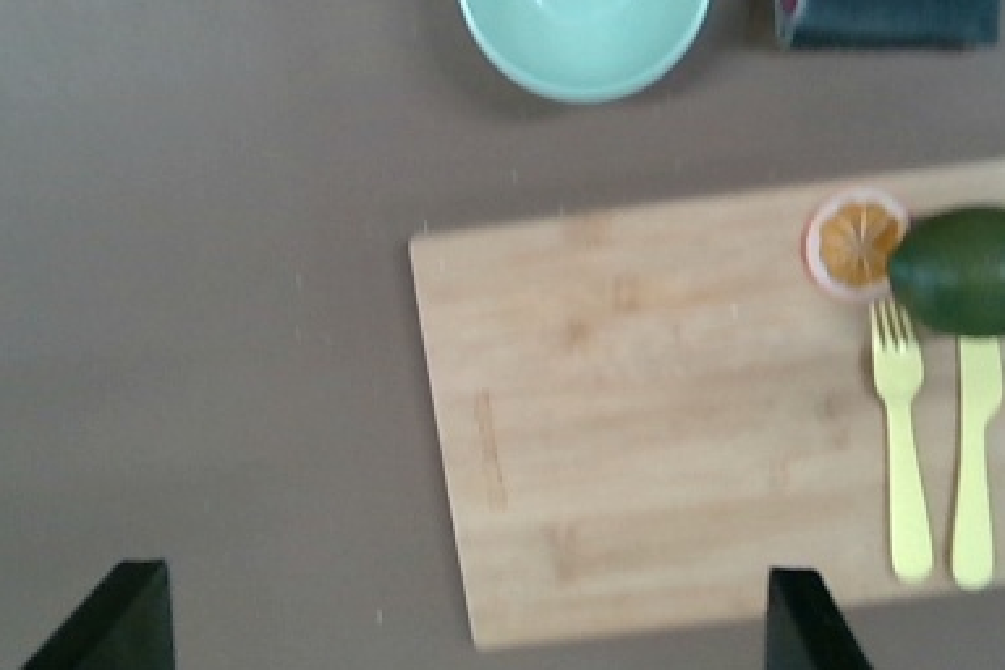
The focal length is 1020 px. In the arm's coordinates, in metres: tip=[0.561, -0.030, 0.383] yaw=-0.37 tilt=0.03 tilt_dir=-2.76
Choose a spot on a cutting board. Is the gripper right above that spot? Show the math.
Cutting board: at (658, 414)
Where the gripper would land: (532, 242)
Error right in the picture ≈ 0.067 m
Error up in the picture ≈ -0.095 m
Picture right, in the arm's axes = (cos(yaw), sin(yaw)) = (cos(-0.37), sin(-0.37)) = (0.932, -0.362)
Picture up, in the arm's axes = (-sin(yaw), cos(yaw)) = (0.362, 0.932)
Move = error right * picture right + error up * picture up = 0.067 * (0.932, -0.362) + (-0.095) * (0.362, 0.932) = (0.028, -0.113) m
Goal = tip + move = (0.561, -0.030) + (0.028, -0.113) = (0.589, -0.143) m
Distance to move = sqrt(0.028^2 + (-0.113)^2) = 0.116 m
Lined up (within 0.02 m)? 0.116 >= 0.02, so no
